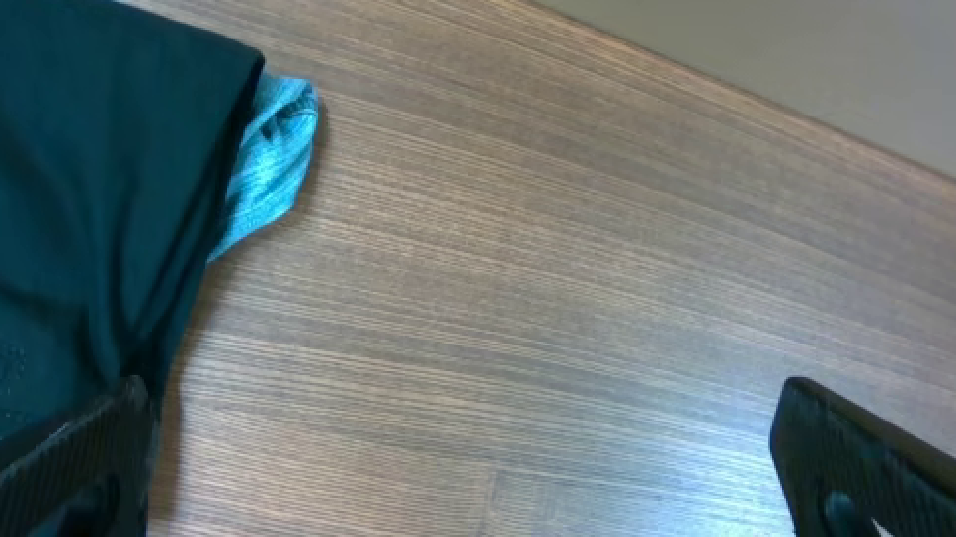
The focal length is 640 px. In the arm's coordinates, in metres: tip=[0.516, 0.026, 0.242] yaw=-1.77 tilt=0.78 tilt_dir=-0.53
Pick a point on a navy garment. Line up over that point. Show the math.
Navy garment: at (44, 111)
Going straight down, the gripper lands at: (312, 376)
Offset right in the picture ~ -0.118 m
Offset up in the picture ~ 0.102 m
Picture right, in the arm's axes = (cos(yaw), sin(yaw)) = (cos(-1.77), sin(-1.77)) = (-0.198, -0.980)
Picture up, in the arm's axes = (-sin(yaw), cos(yaw)) = (0.980, -0.198)
Move = offset right * picture right + offset up * picture up = -0.118 * (-0.198, -0.980) + 0.102 * (0.980, -0.198) = (0.123, 0.095) m
Goal = tip + move = (0.516, 0.026) + (0.123, 0.095) = (0.639, 0.121) m
Length of the move = sqrt(0.123**2 + 0.095**2) = 0.155 m
Lined up already (within 0.02 m)? 0.155 >= 0.02, so no
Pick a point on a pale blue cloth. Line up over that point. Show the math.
Pale blue cloth: at (273, 162)
Going straight down, the gripper lands at: (312, 376)
Offset right in the picture ~ -0.028 m
Offset up in the picture ~ 0.100 m
Picture right, in the arm's axes = (cos(yaw), sin(yaw)) = (cos(-1.77), sin(-1.77)) = (-0.198, -0.980)
Picture up, in the arm's axes = (-sin(yaw), cos(yaw)) = (0.980, -0.198)
Move = offset right * picture right + offset up * picture up = -0.028 * (-0.198, -0.980) + 0.100 * (0.980, -0.198) = (0.104, 0.008) m
Goal = tip + move = (0.516, 0.026) + (0.104, 0.008) = (0.620, 0.034) m
Length of the move = sqrt(0.104**2 + 0.008**2) = 0.104 m
Lined up already (within 0.02 m)? 0.104 >= 0.02, so no
